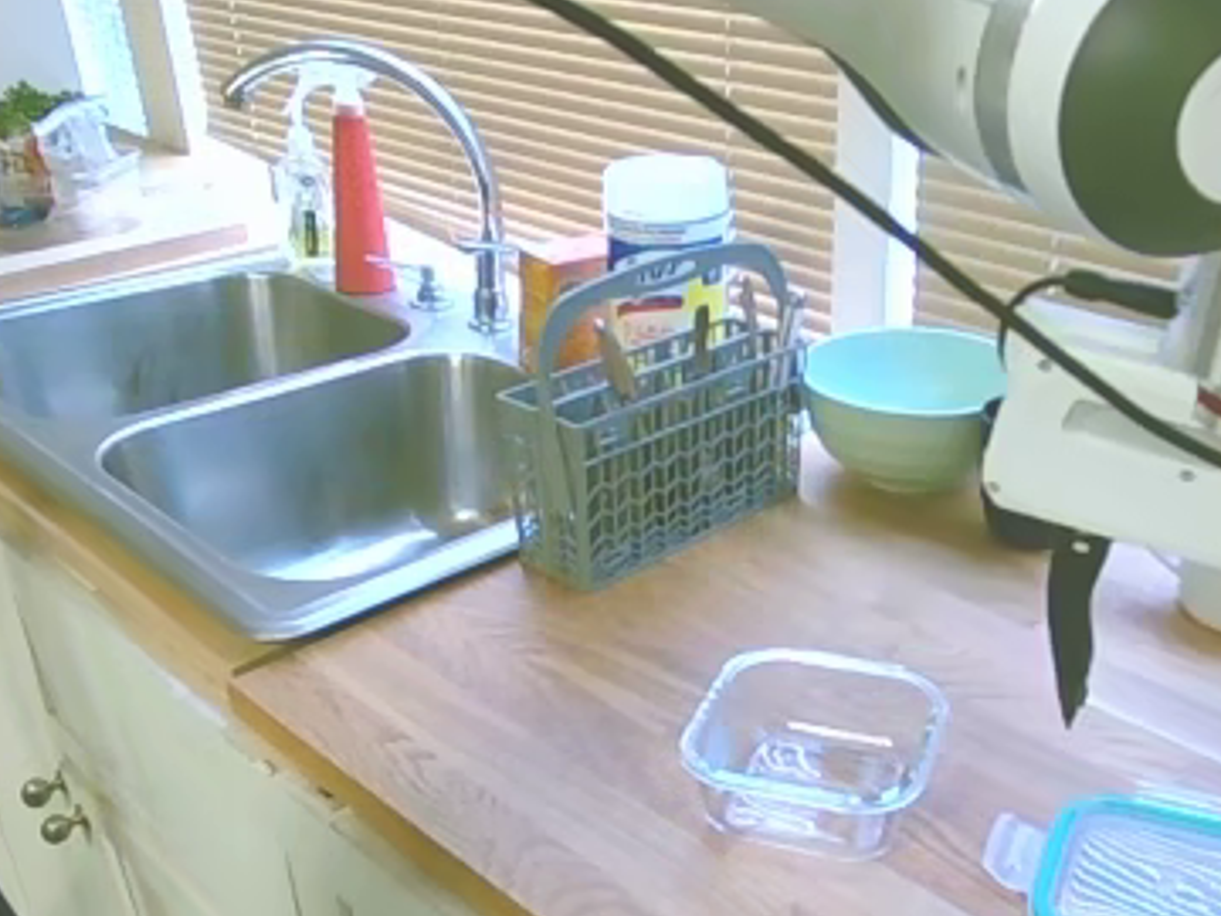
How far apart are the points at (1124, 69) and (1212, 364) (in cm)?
13.5
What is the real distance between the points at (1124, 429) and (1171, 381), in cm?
2.7
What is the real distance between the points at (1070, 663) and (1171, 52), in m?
0.278
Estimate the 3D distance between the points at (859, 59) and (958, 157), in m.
0.048
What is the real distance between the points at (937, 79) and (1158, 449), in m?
0.161
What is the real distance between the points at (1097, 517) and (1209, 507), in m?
0.043
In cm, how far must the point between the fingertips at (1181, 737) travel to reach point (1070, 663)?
5.8
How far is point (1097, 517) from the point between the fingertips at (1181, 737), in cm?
11.3
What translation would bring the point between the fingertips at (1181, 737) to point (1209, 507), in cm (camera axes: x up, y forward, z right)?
9.4, -7.0, -1.2
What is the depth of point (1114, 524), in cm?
51.2
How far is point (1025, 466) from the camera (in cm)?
51.7
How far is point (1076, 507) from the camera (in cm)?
51.5
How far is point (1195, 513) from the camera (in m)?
0.493
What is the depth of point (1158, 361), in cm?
47.5
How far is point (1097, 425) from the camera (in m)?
0.499
